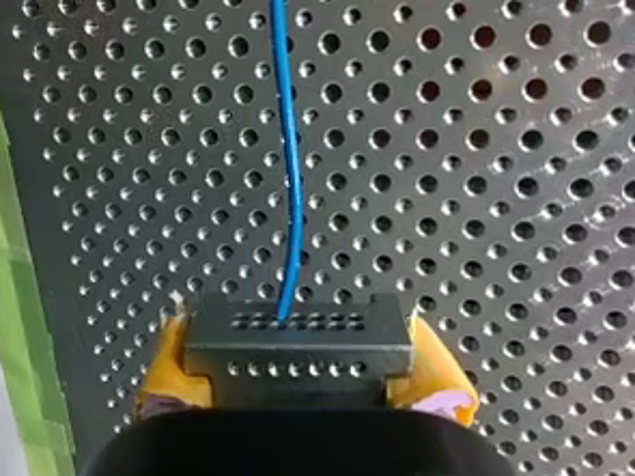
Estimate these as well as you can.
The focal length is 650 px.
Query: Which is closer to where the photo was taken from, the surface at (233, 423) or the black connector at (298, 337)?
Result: Going with the surface at (233, 423).
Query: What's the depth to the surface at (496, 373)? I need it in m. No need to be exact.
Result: I'd say 0.32 m.
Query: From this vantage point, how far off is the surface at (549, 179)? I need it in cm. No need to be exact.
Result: It's roughly 27 cm from the lens.
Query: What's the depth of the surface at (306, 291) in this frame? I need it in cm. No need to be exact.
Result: Looks like 33 cm.
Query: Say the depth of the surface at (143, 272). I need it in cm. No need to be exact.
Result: Estimated at 34 cm.
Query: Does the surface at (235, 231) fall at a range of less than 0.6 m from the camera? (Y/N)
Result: Y
